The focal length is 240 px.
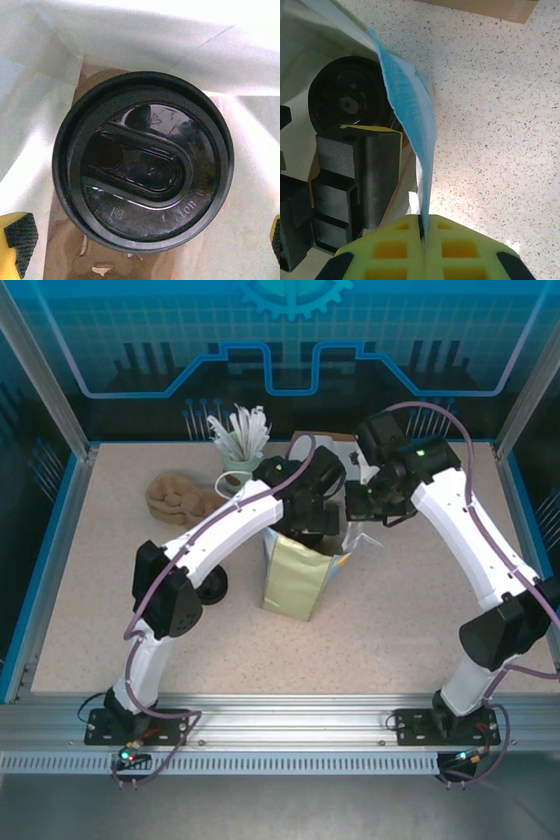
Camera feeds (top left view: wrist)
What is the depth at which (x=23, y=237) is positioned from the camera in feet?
0.288

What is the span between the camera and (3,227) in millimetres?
78

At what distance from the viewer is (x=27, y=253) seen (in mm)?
92

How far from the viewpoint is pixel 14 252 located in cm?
8.2

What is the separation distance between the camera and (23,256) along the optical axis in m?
0.088
